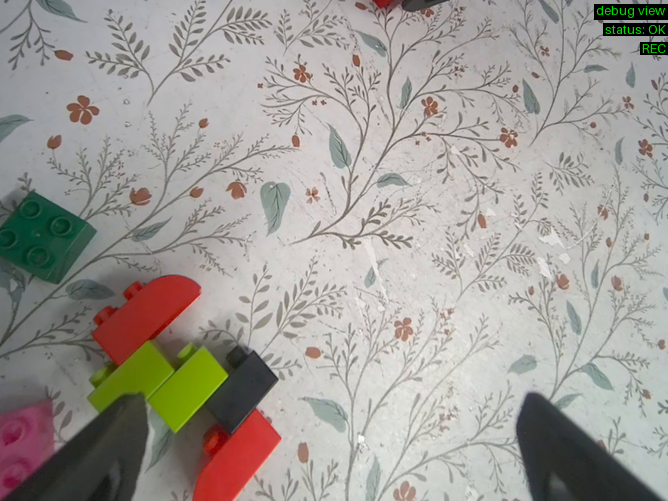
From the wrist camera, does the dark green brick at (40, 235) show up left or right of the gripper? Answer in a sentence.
I'm going with left.

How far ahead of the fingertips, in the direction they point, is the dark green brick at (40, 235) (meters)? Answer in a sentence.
I'd say 0.098 metres.

